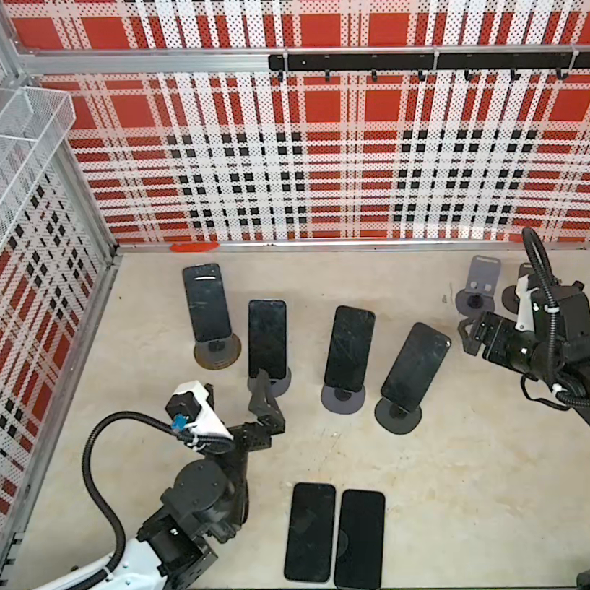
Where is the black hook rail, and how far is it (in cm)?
(326, 63), 89.6 cm
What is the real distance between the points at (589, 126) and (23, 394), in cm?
118.3
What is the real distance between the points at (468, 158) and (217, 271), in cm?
57.0
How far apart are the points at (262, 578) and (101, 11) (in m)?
0.934
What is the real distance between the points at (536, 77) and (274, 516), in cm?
89.2
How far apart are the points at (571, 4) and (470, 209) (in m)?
0.466
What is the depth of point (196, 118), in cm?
102.5
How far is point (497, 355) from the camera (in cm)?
74.1
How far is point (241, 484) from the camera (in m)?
0.668
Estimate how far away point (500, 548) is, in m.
0.825
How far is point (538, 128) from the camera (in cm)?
105.0
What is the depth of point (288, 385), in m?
1.001
